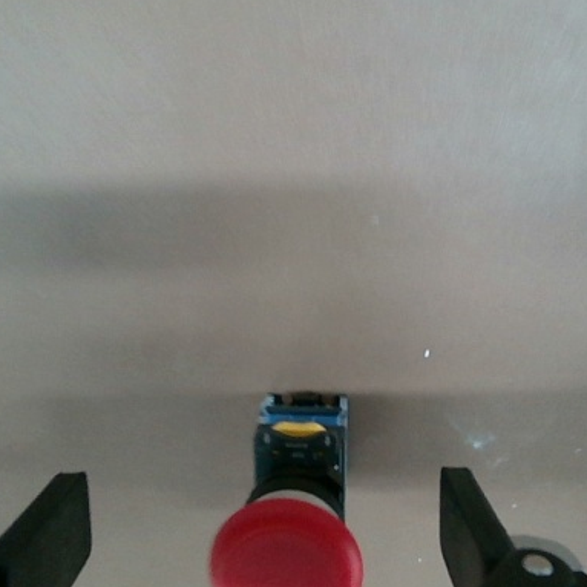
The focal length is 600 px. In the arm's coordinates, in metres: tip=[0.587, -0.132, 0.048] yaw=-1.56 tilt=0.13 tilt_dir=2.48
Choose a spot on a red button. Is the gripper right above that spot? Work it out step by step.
Red button: at (287, 569)
Going straight down, the gripper lands at: (267, 484)
Offset right in the image ~ 0.008 m
Offset up in the image ~ -0.007 m
Image right, in the arm's axes = (cos(yaw), sin(yaw)) = (cos(-1.56), sin(-1.56)) = (0.011, -1.000)
Image up, in the arm's axes = (-sin(yaw), cos(yaw)) = (1.000, 0.011)
Move = offset right * image right + offset up * image up = 0.008 * (0.011, -1.000) + (-0.007) * (1.000, 0.011) = (-0.007, -0.008) m
New position = tip + move = (0.587, -0.132) + (-0.007, -0.008) = (0.580, -0.140) m
Length of the move = sqrt((-0.007)**2 + (-0.008)**2) = 0.011 m
Lined up (within 0.02 m)? 0.011 < 0.02, so yes
